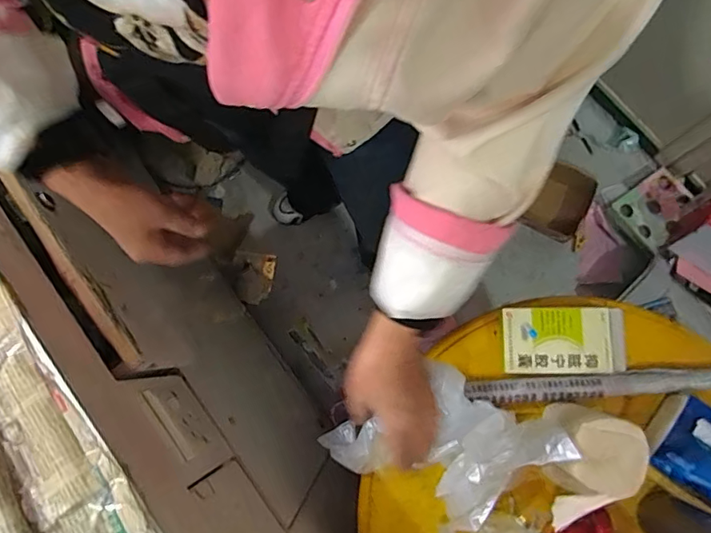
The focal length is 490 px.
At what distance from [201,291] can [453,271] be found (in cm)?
103.7

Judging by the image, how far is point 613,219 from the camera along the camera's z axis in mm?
1295

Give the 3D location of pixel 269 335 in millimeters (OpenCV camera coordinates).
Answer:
(-231, 186, 1326)

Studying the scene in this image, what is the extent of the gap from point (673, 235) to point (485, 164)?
1160mm

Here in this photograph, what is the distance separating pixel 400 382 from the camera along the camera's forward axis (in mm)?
435

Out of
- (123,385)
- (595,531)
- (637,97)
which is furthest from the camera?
(637,97)

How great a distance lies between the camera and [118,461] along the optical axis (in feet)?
1.350

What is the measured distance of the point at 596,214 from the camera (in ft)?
4.323

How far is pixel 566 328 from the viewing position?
65.8cm

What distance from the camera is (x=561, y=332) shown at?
65.6 centimetres

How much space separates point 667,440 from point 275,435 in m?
0.821

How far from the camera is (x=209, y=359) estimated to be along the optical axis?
123.5 centimetres

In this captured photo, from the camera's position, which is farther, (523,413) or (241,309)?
(241,309)

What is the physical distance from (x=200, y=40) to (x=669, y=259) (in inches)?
51.10

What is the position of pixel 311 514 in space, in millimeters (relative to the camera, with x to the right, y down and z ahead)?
(-62, 354, 699)

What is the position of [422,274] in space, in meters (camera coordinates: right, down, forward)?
(0.053, 0.007, 0.387)

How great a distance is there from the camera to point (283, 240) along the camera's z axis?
139.0 cm

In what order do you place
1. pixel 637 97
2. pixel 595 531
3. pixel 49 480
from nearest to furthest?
pixel 49 480 → pixel 595 531 → pixel 637 97

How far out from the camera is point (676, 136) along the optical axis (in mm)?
1215

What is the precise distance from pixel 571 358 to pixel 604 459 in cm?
15.9

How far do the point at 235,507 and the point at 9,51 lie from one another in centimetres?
46.7

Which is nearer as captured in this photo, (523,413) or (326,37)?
(326,37)
